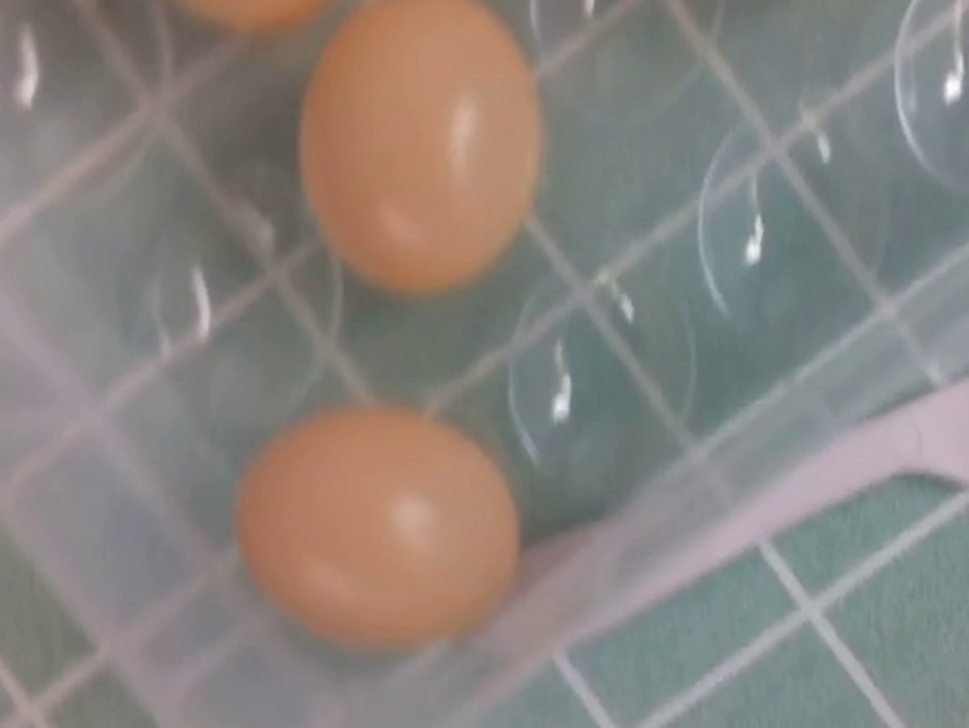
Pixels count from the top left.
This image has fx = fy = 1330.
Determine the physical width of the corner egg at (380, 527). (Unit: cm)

Around 5.3 cm, I'd say.

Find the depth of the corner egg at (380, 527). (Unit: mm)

Close to 239 mm.

